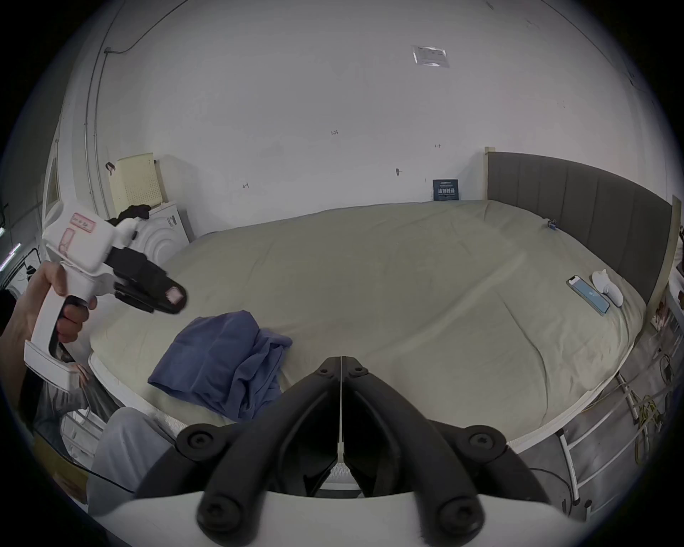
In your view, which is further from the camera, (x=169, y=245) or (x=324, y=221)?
(x=169, y=245)

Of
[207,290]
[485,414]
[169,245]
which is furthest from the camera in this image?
[169,245]

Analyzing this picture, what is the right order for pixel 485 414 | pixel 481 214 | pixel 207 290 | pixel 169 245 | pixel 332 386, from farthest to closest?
pixel 169 245 > pixel 481 214 > pixel 207 290 > pixel 485 414 > pixel 332 386

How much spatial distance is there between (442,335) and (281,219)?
1.233 metres

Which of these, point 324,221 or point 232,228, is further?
point 232,228

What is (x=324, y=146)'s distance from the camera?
1036mm

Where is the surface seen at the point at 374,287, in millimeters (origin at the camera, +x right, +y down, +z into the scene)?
(68, 28, 426)

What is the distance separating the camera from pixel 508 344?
0.770ft

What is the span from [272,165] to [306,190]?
0.278 meters

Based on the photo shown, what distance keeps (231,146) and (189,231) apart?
80.6 cm

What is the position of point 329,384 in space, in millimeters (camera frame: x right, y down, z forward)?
(-5, 48, 80)

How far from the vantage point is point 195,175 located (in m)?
1.133

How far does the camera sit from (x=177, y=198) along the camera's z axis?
1.219m

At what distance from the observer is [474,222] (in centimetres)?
64.6

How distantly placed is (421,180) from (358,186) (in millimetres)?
394

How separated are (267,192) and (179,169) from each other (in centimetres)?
84.1

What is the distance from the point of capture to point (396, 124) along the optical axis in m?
0.935

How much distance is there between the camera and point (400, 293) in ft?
1.290

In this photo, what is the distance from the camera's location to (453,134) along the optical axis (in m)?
0.914

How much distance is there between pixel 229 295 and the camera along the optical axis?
48.3 cm

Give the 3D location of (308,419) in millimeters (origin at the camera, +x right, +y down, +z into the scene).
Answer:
(-12, 53, 61)

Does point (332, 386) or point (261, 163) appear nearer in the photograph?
point (332, 386)

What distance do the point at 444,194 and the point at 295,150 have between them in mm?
964
